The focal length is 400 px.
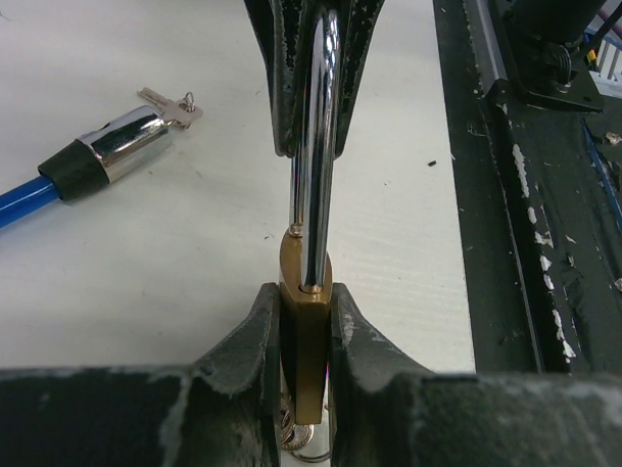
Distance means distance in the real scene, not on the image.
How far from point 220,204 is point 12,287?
0.096 metres

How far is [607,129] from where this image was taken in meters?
0.293

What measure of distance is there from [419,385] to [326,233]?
0.237ft

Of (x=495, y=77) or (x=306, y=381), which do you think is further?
(x=495, y=77)

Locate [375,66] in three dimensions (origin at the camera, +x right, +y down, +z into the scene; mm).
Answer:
(49, -126, 302)

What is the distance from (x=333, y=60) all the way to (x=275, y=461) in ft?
0.280

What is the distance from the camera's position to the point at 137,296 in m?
0.172

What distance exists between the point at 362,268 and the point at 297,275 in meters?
0.090

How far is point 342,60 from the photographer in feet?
0.313

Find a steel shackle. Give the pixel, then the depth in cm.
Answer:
(317, 146), 9.4 cm

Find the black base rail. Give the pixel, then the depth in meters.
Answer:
(532, 197), 0.246 meters

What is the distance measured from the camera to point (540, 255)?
221 mm

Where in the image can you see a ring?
[305, 440]

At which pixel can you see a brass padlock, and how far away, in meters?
(307,341), 0.111 meters

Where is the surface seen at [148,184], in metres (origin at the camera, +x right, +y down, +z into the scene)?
(-0.084, -0.025, 0.206)

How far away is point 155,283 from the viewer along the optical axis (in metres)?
0.177

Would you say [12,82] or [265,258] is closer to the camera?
[265,258]

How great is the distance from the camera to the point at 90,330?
0.161 meters

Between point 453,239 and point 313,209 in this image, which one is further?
point 453,239

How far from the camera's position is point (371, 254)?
205 millimetres

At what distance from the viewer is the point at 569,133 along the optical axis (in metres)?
0.289
